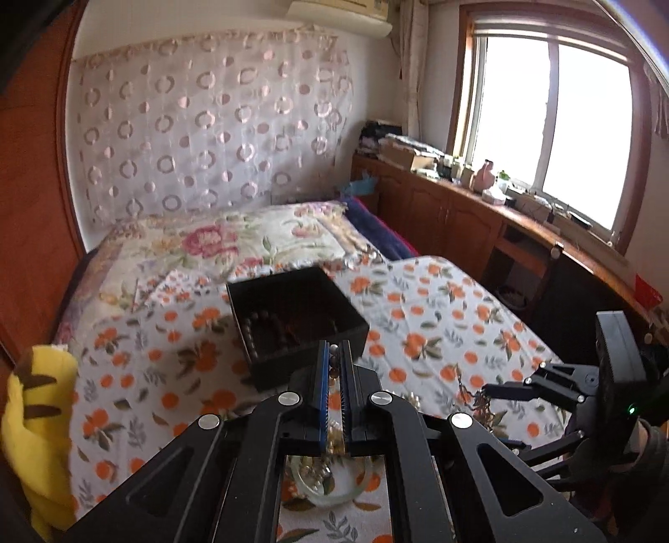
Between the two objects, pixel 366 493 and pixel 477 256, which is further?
pixel 477 256

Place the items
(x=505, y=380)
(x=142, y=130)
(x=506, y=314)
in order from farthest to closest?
1. (x=142, y=130)
2. (x=506, y=314)
3. (x=505, y=380)

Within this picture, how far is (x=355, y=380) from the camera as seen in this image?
9.6 cm

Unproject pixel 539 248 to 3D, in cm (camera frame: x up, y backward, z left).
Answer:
(19.1, -103.0, -108.6)

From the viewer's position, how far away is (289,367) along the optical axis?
0.238 m

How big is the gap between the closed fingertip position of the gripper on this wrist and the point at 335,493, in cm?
14.9

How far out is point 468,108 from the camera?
1471mm

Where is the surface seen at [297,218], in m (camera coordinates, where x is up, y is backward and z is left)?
(0.338, -1.283, 0.185)

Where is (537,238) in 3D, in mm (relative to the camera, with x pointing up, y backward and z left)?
(224, -948, -986)

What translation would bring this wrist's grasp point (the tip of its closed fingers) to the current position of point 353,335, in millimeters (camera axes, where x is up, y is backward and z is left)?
(-17, -126, -20)

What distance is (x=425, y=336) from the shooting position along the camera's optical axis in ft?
1.100

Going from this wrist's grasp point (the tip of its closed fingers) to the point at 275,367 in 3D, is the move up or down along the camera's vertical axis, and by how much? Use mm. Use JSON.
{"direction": "down", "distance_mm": 43}

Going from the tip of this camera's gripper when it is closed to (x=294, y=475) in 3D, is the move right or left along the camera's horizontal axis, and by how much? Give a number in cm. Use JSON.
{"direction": "left", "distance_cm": 3.4}

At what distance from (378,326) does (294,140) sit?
1.989 meters

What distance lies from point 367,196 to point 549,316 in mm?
1599

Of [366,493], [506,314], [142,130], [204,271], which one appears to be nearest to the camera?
[366,493]

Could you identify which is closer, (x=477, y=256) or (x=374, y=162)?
(x=477, y=256)

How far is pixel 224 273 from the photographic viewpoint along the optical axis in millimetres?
842

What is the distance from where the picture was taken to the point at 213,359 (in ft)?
0.886

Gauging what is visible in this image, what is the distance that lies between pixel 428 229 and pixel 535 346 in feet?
4.636

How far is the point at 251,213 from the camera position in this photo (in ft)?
4.226

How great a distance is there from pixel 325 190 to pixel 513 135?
167.3 centimetres

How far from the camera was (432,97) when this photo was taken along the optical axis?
5.321ft

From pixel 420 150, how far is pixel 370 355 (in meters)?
1.744

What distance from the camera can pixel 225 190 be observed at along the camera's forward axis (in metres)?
1.851

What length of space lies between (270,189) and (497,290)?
191.4cm
